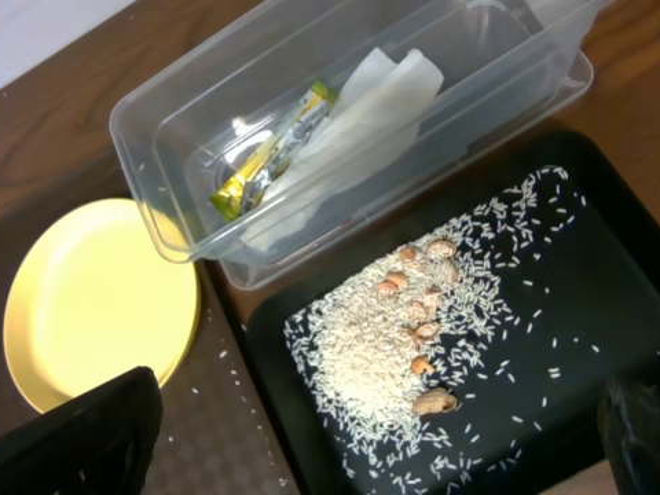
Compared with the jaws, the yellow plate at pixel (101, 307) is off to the left.
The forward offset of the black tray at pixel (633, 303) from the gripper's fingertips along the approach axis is 184 millimeters.
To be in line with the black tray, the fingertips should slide 172 millimeters to the right.
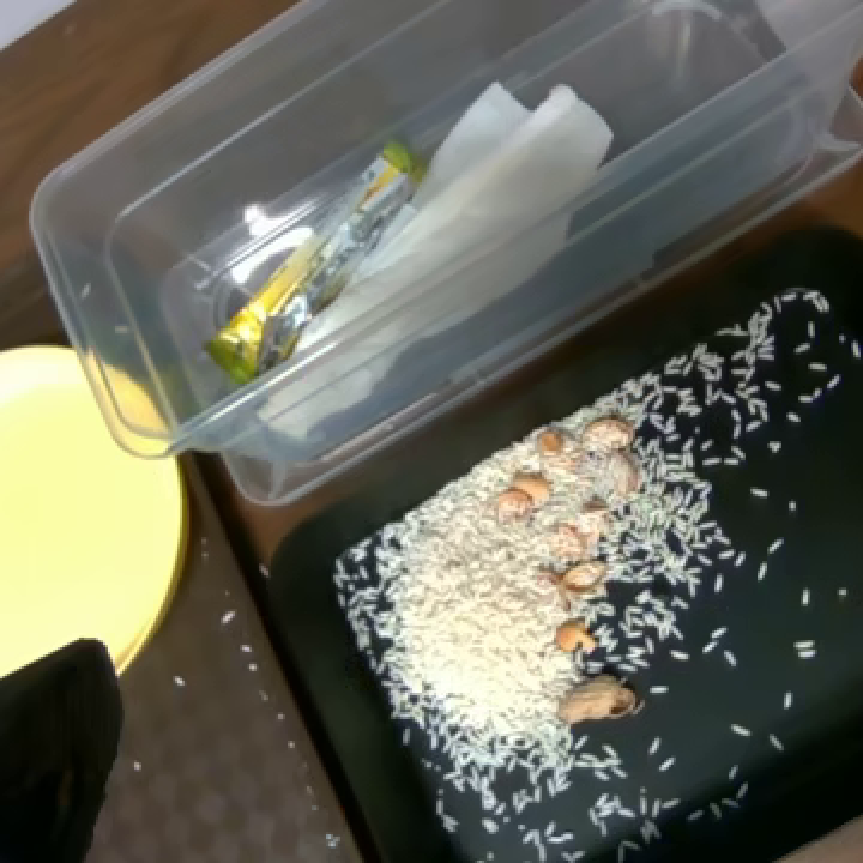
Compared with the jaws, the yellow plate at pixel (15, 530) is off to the left.
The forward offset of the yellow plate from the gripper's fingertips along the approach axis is 255 millimeters.
